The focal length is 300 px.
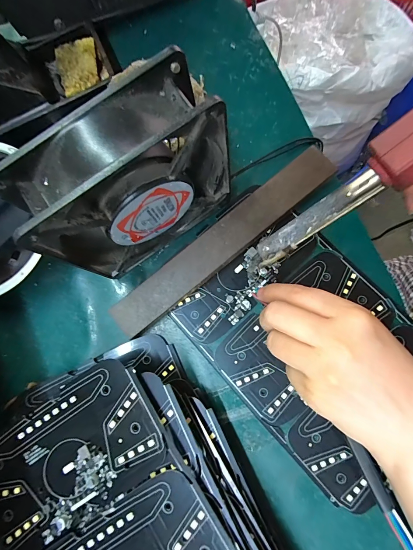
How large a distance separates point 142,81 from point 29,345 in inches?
8.81

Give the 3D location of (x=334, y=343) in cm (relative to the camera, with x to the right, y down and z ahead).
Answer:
(7.1, 3.8, 16.4)

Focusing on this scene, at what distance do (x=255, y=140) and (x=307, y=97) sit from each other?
0.376m

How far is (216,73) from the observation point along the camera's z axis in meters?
0.271

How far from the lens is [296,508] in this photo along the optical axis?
21.6 cm

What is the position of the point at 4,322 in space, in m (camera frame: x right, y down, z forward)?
(-0.174, 0.041, 0.255)

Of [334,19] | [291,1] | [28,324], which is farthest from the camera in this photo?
[291,1]

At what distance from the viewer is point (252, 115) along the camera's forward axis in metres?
0.260

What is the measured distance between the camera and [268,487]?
0.220 metres

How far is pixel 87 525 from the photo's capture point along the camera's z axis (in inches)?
7.42

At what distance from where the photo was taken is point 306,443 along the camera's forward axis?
0.221 meters

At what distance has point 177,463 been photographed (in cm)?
18.3

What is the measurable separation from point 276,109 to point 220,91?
0.174 ft

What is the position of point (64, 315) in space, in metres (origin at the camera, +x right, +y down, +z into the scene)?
(-0.121, 0.034, 0.252)

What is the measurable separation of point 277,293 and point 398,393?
8.9cm

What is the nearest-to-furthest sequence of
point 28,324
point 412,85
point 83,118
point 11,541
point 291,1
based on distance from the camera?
point 83,118 < point 11,541 < point 28,324 < point 291,1 < point 412,85

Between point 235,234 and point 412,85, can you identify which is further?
point 412,85

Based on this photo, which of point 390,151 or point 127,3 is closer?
point 390,151

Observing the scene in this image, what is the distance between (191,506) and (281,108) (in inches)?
12.07

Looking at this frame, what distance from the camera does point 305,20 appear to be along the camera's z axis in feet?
1.916

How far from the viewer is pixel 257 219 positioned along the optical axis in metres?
0.233

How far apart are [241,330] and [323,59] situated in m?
0.546
